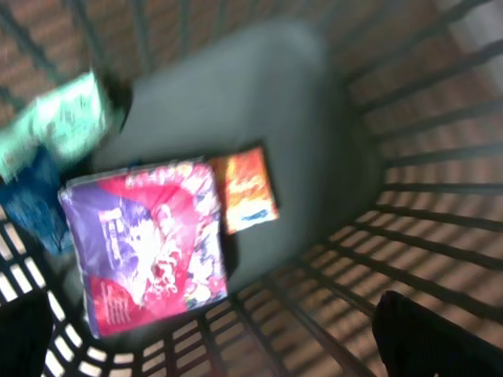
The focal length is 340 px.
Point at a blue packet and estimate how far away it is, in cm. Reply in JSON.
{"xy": [25, 197], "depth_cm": 26.1}
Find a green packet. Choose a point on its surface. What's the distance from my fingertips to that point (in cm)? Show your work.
Where the fingertips would meet: at (207, 309), depth ~ 9.5 cm
Green packet: at (69, 118), depth ~ 27.9 cm
Ahead = object depth - fingertip depth = 27.9 - 9.5 = 18.4 cm
Right of the fingertips ~ -11.5 cm
Down from the fingertips ~ -9.2 cm
Distance = sqrt(ahead**2 + right**2 + down**2) = sqrt(18.4**2 + (-11.5)**2 + (-9.2)**2) = 23.6 cm
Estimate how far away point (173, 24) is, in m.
0.26
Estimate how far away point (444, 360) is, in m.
0.07
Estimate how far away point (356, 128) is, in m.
0.36
